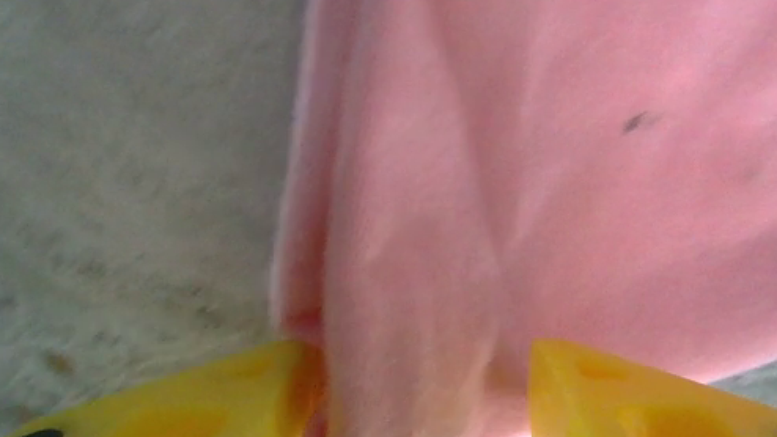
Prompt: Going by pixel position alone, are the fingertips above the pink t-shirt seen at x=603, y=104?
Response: no

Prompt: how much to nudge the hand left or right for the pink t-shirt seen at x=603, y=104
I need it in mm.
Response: right 27

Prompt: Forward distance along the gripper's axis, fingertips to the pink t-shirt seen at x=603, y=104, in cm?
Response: 1.9

